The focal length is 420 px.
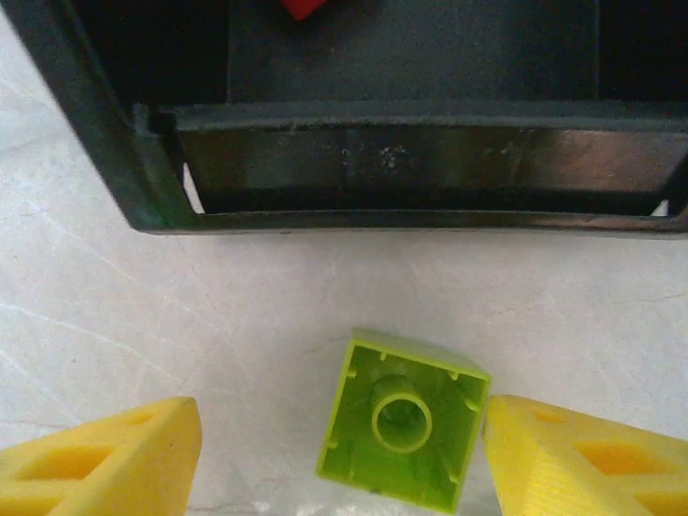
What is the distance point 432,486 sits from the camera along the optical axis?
95mm

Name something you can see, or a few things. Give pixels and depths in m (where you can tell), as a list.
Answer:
- table (129, 301): 0.117 m
- red brick (302, 6)
- black bin (420, 161): 0.074 m

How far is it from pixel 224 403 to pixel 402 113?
8.9 cm

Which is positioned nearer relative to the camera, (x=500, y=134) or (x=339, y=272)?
(x=500, y=134)

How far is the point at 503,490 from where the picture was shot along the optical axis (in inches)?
3.32

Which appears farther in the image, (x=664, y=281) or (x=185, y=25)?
(x=664, y=281)

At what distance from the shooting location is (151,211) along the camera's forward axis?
80 mm

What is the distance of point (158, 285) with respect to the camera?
11.7 centimetres

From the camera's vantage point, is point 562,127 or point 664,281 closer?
point 562,127

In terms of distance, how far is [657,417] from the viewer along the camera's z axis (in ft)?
0.364

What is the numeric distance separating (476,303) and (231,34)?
9.9 cm

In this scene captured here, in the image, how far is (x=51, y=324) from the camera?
0.118 metres

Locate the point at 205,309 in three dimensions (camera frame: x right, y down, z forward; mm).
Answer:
(-36, 14, 116)

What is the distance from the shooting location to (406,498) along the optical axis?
0.091m

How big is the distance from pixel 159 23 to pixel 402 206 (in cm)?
5.5

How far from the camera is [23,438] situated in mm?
118

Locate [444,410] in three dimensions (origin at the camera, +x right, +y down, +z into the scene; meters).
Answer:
(0.026, 0.037, 0.104)

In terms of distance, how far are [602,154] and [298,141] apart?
52 millimetres
